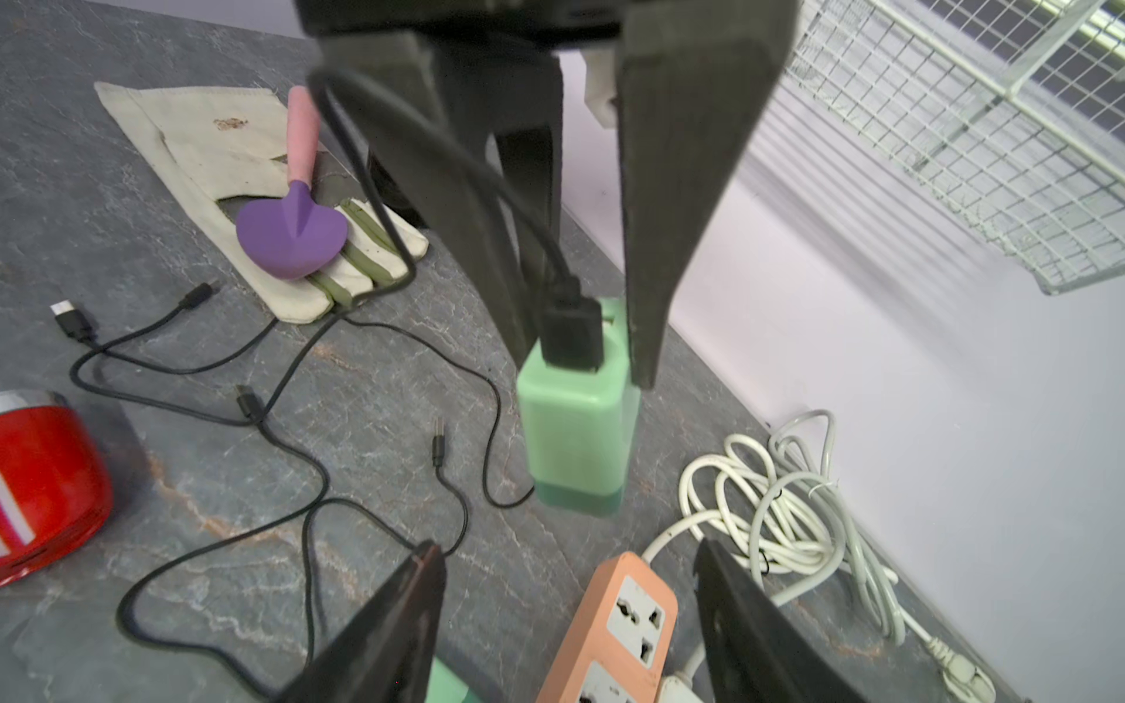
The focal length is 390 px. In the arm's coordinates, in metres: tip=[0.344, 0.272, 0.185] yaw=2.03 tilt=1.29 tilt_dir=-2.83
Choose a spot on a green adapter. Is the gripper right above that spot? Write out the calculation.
Green adapter: pixel (580, 408)
Spot straight below the gripper: (420, 672)
Offset right in the picture ≈ -0.013 m (measured in the arm's xy plane; from this camera angle, the point appears right of the landing spot)
Offset up in the picture ≈ 0.020 m
Picture right, in the arm's axes = (cos(yaw), sin(yaw)) = (cos(2.03), sin(2.03)) = (-0.443, 0.896)
Picture up, in the arm's axes = (-sin(yaw), cos(yaw)) = (-0.896, -0.443)
Move = offset right · picture right + offset up · picture up = -0.013 · (-0.443, 0.896) + 0.020 · (-0.896, -0.443) = (-0.012, -0.021) m
Goal = tip + move = (0.344, 0.272) + (-0.012, -0.021) = (0.332, 0.251) m
Length of the move = √((-0.012)² + (-0.021)²) = 0.024 m
Lined up (within 0.02 m)? 0.024 ≥ 0.02, so no
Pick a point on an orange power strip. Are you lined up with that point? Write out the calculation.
Orange power strip: pixel (607, 667)
Spot straight below the gripper: (420, 672)
Offset right in the picture ≈ 0.094 m
Offset up in the picture ≈ 0.005 m
Picture right, in the arm's axes = (cos(yaw), sin(yaw)) = (cos(2.03), sin(2.03)) = (-0.443, 0.896)
Picture up, in the arm's axes = (-sin(yaw), cos(yaw)) = (-0.896, -0.443)
Move = offset right · picture right + offset up · picture up = 0.094 · (-0.443, 0.896) + 0.005 · (-0.896, -0.443) = (-0.046, 0.082) m
Goal = tip + move = (0.344, 0.272) + (-0.046, 0.082) = (0.298, 0.354) m
Length of the move = √((-0.046)² + 0.082²) = 0.094 m
Lined up (within 0.02 m)? 0.094 ≥ 0.02, so no
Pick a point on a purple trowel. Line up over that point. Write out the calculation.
Purple trowel: pixel (290, 232)
Spot straight below the gripper: (420, 672)
Offset right in the picture ≈ -0.167 m
Offset up in the picture ≈ 0.237 m
Picture right, in the arm's axes = (cos(yaw), sin(yaw)) = (cos(2.03), sin(2.03)) = (-0.443, 0.896)
Picture up, in the arm's axes = (-sin(yaw), cos(yaw)) = (-0.896, -0.443)
Move = offset right · picture right + offset up · picture up = -0.167 · (-0.443, 0.896) + 0.237 · (-0.896, -0.443) = (-0.138, -0.255) m
Goal = tip + move = (0.344, 0.272) + (-0.138, -0.255) = (0.206, 0.017) m
Length of the move = √((-0.138)² + (-0.255)²) = 0.290 m
Lined up to begin with (within 0.02 m)? 0.290 ≥ 0.02, so no
